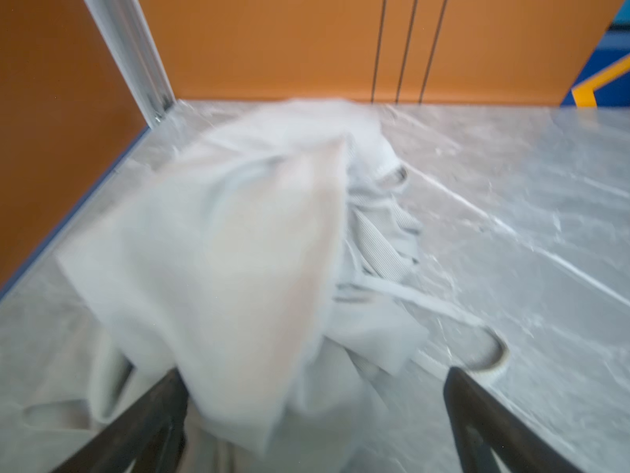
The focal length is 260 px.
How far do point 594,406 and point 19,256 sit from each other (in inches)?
18.62

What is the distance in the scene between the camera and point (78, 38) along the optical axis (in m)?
0.309

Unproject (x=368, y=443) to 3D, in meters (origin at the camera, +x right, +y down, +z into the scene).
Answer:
(0.028, 0.102, 0.141)

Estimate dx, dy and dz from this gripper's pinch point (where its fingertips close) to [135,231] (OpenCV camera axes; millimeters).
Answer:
(-68, -51, 5)

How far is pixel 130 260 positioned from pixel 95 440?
5.3cm

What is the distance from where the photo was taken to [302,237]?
0.104 meters

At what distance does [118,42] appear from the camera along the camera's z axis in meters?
0.349

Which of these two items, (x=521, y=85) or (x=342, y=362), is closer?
(x=342, y=362)

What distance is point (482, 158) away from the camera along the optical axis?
11.25 inches

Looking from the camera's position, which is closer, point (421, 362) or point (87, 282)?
point (87, 282)

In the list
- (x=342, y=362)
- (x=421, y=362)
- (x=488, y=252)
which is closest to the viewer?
(x=342, y=362)

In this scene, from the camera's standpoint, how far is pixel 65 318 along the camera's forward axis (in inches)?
7.45

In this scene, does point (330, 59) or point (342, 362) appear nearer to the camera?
point (342, 362)

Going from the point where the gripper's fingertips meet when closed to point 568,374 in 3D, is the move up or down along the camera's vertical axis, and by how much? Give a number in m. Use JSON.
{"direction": "down", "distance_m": 0.027}

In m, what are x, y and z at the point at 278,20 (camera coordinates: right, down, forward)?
(-0.047, -0.268, 0.347)

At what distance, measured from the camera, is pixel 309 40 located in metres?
0.361

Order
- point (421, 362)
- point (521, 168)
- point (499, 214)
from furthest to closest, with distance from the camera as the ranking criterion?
point (521, 168) > point (499, 214) > point (421, 362)

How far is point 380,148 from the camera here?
164 mm

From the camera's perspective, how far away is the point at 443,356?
166mm

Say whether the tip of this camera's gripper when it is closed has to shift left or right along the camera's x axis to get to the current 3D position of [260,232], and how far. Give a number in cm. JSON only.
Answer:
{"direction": "left", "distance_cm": 2.2}

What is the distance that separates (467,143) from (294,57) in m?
0.260

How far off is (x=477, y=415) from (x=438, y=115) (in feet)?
1.147

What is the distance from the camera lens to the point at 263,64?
0.388 metres

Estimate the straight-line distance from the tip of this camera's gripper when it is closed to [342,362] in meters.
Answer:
0.034

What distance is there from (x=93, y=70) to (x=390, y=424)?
18.40 inches

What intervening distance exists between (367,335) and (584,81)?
0.490 meters

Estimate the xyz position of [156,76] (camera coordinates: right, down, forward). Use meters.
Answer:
(-0.239, -0.225, 0.398)
